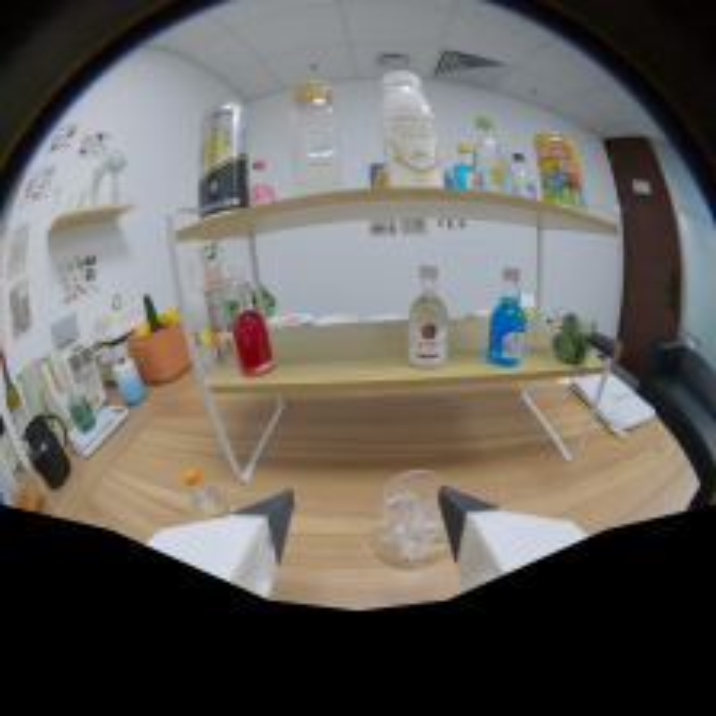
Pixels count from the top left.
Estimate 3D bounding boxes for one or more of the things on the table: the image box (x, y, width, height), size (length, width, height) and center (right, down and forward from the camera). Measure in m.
- small bottle with orange cap: [182, 467, 45, 51], [0.032, 0.025, 0.100], [-0.159, 0.165, 0.241] m

